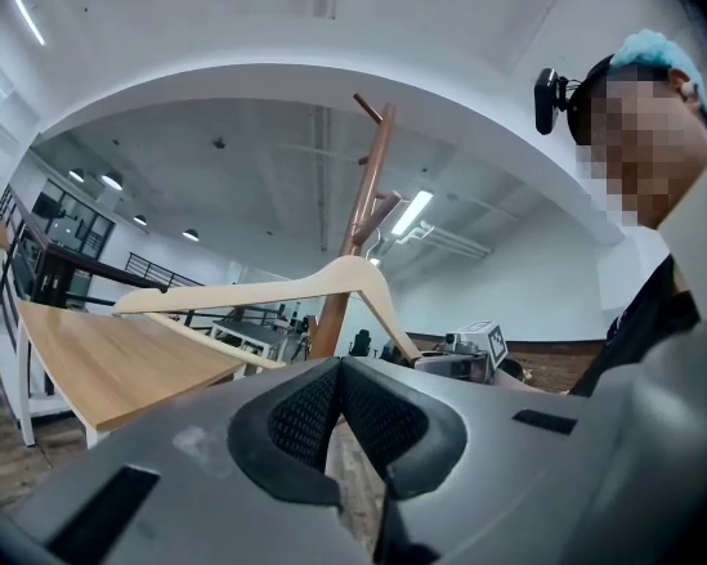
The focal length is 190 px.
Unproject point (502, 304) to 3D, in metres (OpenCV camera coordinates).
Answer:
(2.049, 0.335, 2.366)

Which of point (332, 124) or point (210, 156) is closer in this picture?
point (332, 124)

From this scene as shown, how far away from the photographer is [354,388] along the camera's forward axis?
10.3 cm

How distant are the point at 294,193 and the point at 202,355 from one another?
333.3 centimetres

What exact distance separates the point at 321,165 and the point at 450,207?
204.8 centimetres

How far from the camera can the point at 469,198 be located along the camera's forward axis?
2.26 meters

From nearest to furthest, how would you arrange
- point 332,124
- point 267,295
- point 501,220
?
point 267,295 → point 332,124 → point 501,220

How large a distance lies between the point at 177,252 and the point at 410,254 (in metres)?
6.89

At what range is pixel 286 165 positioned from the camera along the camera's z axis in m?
2.71

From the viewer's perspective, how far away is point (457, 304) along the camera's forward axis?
3.35m

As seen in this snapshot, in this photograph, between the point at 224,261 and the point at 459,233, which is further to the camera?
the point at 224,261

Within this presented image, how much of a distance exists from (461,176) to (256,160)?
3.16m

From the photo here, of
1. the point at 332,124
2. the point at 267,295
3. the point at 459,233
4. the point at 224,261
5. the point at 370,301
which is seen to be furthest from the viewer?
the point at 224,261

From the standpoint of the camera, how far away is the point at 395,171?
2434 millimetres

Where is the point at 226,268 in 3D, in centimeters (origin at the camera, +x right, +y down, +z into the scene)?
(-384.6, -37.1, 516.9)

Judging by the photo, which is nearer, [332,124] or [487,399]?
[487,399]

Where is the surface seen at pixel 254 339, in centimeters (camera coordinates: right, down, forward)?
(-114.8, 68.8, 209.2)

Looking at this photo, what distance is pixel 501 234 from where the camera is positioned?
8.472 ft

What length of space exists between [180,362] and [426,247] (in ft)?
13.82

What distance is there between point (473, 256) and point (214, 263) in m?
6.55

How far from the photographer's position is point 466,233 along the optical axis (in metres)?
3.06

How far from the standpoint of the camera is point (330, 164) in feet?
8.54

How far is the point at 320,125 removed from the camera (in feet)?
6.38
